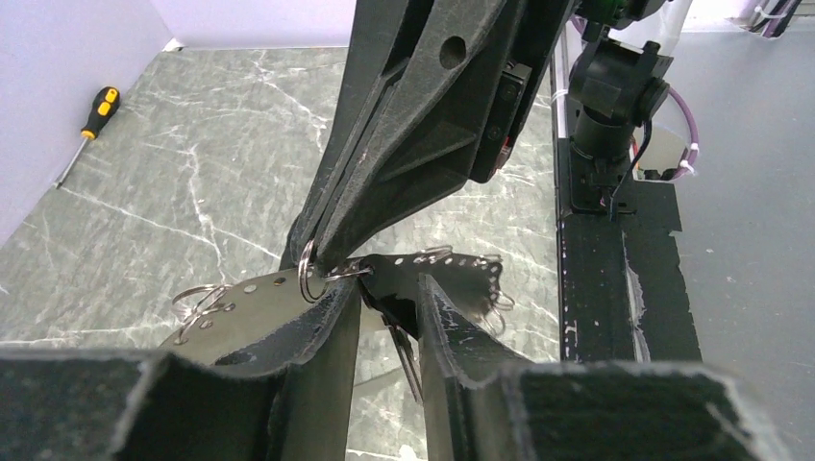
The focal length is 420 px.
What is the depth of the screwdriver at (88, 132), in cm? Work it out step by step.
Real size ≈ 18.8 cm
Edge pixels: (55, 188), (115, 88)
Apparent size = √((115 − 55)² + (188 − 88)²) = 117 px
Depth = focal length × real size / apparent size = 420 × 18.8 / 117 = 67.5 cm
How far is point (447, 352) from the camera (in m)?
0.08
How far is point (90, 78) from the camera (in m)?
0.66
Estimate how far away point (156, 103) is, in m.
0.68
